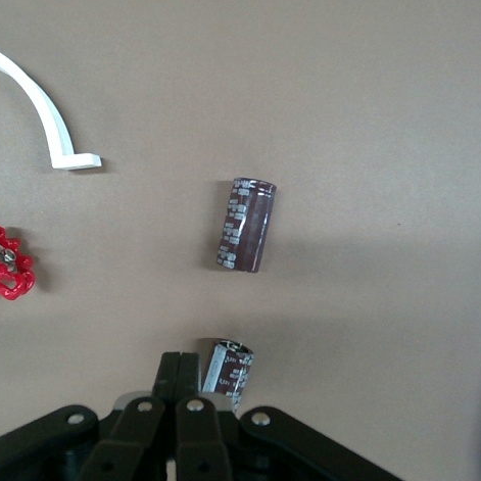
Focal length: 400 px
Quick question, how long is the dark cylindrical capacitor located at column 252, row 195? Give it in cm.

around 6.0 cm

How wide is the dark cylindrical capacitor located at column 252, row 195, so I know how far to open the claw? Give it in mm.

around 29 mm

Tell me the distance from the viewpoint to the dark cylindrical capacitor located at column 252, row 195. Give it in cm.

around 26.1 cm

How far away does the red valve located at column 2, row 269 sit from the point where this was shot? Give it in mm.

around 234 mm

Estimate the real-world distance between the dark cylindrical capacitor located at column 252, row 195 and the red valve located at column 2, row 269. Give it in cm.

around 16.1 cm

